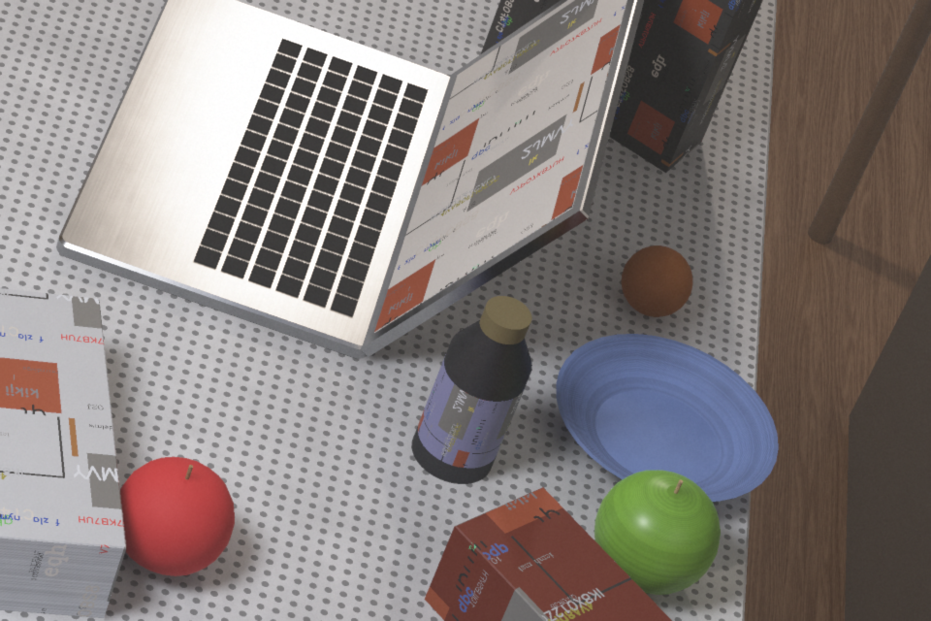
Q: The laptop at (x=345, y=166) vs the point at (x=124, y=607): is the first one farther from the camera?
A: Yep.
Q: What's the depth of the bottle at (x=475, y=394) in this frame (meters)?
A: 2.16 m.
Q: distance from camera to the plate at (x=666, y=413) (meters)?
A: 2.31 m.
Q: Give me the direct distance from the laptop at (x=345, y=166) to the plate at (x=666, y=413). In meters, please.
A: 0.29 m.
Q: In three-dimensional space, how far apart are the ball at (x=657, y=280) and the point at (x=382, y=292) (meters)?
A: 0.19 m.
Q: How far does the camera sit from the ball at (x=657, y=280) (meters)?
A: 2.35 m.
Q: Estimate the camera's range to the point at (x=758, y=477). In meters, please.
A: 2.26 m.
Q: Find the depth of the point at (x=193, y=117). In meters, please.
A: 2.38 m.
